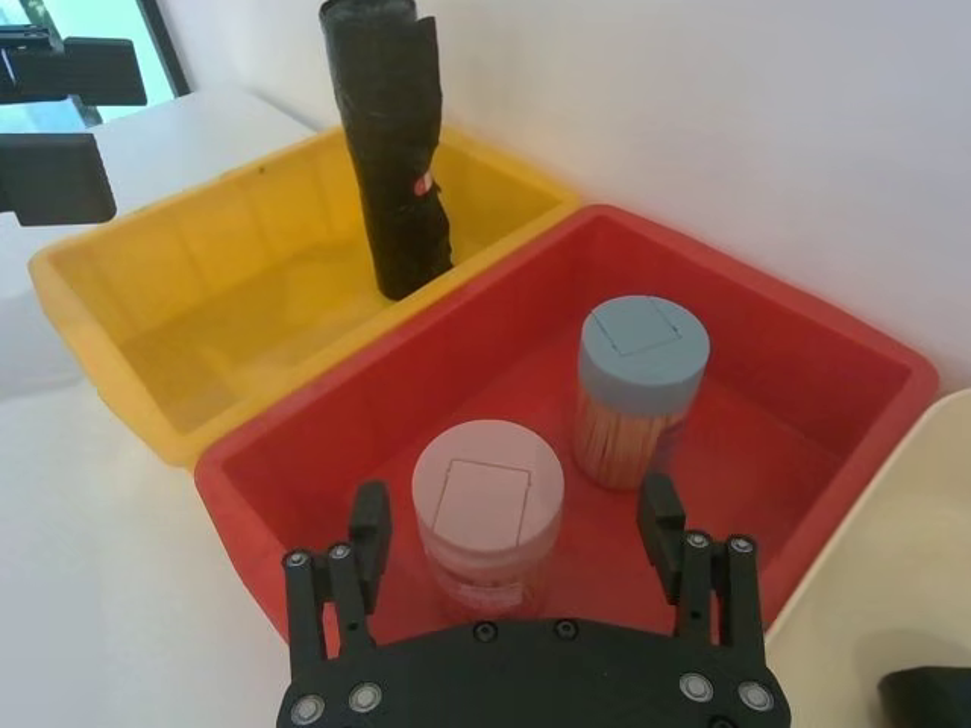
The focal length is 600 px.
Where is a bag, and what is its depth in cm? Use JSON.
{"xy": [392, 144], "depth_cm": 29.5}
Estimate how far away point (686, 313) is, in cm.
24.3
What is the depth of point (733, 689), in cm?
9.8
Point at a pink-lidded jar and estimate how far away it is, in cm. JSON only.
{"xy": [486, 501], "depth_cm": 18.9}
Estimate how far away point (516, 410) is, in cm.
31.6
